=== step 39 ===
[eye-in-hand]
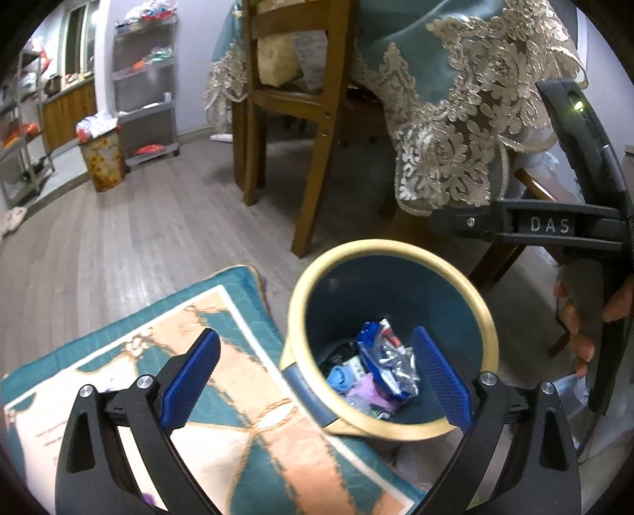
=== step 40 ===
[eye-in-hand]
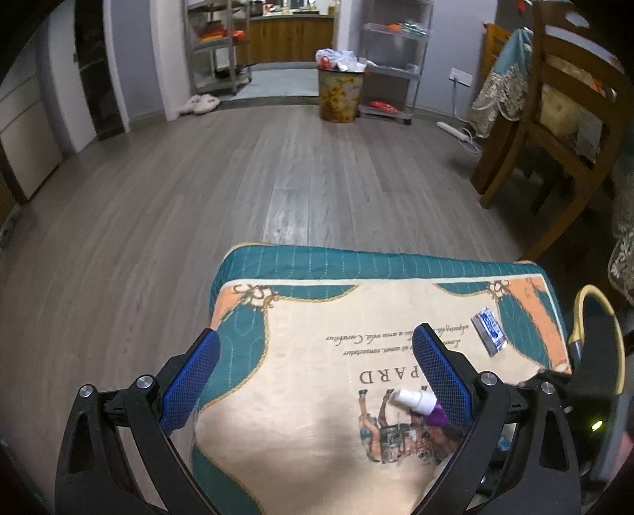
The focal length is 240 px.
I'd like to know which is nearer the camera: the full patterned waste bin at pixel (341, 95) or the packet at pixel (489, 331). the packet
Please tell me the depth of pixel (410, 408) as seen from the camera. 194 mm
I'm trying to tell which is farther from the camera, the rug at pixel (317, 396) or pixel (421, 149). pixel (421, 149)
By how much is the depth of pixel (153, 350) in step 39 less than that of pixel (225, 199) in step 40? 492 mm
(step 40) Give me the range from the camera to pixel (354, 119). 1134 mm
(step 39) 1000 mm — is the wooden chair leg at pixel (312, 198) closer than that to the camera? yes
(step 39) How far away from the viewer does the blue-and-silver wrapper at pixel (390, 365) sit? 361 mm
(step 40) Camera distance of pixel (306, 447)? 168 mm
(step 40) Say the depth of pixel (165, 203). 696 mm
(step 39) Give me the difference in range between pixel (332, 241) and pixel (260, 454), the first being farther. 568 mm
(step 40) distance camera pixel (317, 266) 278 mm
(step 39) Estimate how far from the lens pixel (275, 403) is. 199 mm
